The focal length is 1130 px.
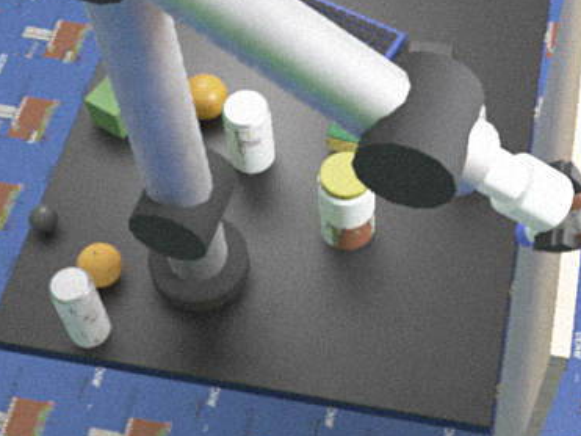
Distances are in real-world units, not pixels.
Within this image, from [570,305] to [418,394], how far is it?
313 millimetres

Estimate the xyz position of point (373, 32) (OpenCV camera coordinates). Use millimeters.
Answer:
(132, -297, 1805)

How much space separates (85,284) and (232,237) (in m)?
0.230

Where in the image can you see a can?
[79,306]

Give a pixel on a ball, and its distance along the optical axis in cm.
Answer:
(43, 218), 163.0 cm

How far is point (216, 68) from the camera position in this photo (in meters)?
1.801

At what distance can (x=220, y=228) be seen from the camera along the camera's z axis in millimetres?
1512

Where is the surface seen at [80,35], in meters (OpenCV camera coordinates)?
(-0.519, -0.455, 2.888)

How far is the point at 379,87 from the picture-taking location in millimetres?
1048

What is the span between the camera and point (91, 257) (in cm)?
157.1

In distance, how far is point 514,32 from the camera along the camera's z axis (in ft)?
5.942

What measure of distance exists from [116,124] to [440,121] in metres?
0.779

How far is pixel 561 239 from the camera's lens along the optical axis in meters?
1.156

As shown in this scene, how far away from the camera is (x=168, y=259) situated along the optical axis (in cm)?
157.2

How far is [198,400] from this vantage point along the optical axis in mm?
2364
